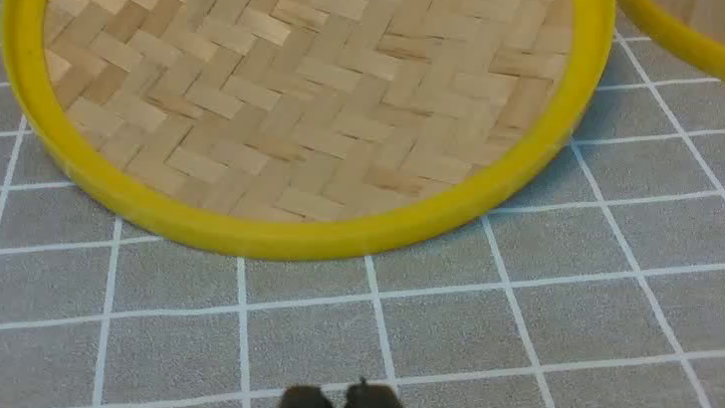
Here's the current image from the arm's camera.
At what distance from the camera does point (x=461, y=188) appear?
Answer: 34.0cm
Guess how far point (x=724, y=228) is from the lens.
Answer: 34.6cm
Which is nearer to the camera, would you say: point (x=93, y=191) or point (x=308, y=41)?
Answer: point (x=93, y=191)
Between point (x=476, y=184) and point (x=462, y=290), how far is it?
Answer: 4.4cm
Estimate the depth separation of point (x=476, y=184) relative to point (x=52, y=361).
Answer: 4.9cm
